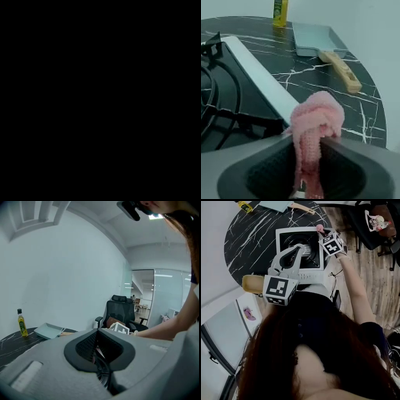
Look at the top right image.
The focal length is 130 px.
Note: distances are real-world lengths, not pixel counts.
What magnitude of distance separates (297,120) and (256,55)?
307 mm

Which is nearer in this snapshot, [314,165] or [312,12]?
[314,165]

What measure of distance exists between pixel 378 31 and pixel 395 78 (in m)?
0.251

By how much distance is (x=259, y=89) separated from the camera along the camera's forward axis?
0.517 ft

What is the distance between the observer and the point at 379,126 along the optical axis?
0.246 meters

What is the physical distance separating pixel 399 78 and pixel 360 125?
1.696ft

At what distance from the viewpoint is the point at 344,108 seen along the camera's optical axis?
0.268m

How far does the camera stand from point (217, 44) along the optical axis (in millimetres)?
201

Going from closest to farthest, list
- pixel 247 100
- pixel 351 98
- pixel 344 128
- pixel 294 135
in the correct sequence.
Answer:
pixel 294 135
pixel 247 100
pixel 344 128
pixel 351 98

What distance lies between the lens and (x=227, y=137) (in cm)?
11.4

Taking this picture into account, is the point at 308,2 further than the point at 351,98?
Yes

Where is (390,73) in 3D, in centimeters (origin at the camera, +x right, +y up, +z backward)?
(45.4, 11.5, -58.7)

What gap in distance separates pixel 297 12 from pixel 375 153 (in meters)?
0.907

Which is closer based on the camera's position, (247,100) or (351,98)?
(247,100)

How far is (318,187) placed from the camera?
0.112 meters

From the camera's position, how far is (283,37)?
17.60 inches

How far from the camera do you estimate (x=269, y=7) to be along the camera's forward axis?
0.855 m

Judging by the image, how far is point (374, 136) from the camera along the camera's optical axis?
0.231 metres

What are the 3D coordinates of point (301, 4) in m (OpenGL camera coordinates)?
(-0.004, 0.590, -0.706)

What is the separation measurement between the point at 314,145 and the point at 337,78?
258mm

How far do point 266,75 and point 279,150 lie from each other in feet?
0.389

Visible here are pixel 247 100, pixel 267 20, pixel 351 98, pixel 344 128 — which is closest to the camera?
pixel 247 100

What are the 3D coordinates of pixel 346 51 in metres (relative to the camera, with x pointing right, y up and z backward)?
(0.137, 0.142, -0.371)
